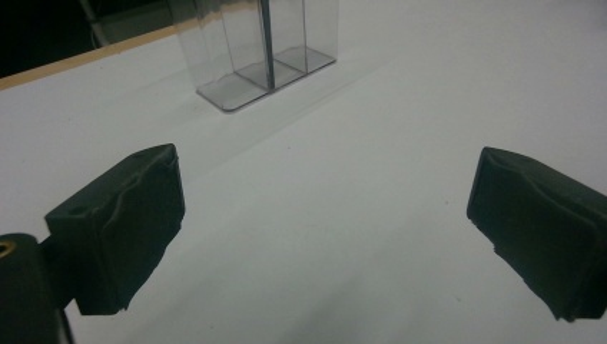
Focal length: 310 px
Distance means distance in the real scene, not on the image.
Operator: what is distance between the spot at pixel column 99, row 148 and the spot at pixel column 279, row 316
Robot: 182 millimeters
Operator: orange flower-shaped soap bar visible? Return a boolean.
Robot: False
Operator: Does the holder lie beyond 99 millimeters of the camera? Return a boolean.
Robot: True
